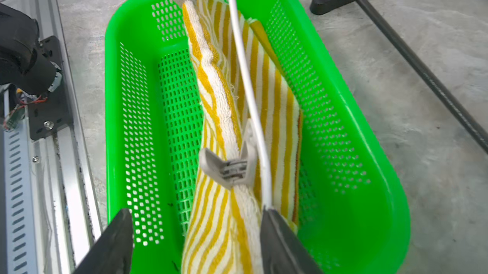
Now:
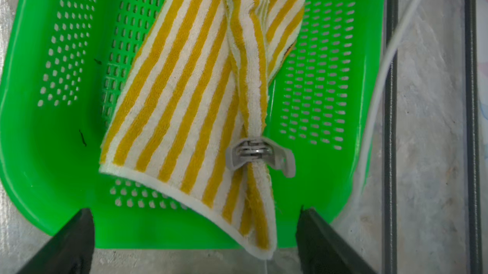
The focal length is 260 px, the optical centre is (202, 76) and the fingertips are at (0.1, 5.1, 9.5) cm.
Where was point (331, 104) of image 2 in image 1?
[345, 147]
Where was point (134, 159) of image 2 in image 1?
[195, 268]
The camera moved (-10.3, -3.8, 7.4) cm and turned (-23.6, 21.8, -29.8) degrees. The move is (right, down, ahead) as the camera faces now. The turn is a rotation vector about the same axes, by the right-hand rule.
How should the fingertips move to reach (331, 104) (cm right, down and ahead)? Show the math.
In image 1: (345, 147)
Lens distortion: small
Without the rotation = (345, 147) rotated by (23.6, -21.8, 29.8) degrees = (213, 69)
Parallax in x = 213 − 331 = -118 px
Pixels from centre = 213 − 202 = 11 px
Depth = (focal length × move right − pixels from centre × move ahead) ÷ parallax = (260 × (-10.3) − 11 × 7.4) ÷ (-118) = (-2678 − 81.4) ÷ (-118) = -2759.4 ÷ (-118) = 23.4 cm
Right of the camera = (x − centre x) × depth ÷ focal length = (331 − 202) × 23.4 ÷ 260 = 11.6 cm
Down from the camera = (y − centre y) × depth ÷ focal length = (104 − 76) × 23.4 ÷ 260 = 2.5 cm
From the fingertips = (right, down, depth) − fingertips = (11.6, 2.5, 23.4) − (0.1, 5.1, 9.5) = (11.5, -2.6, 13.9) cm
Between the fingers? no
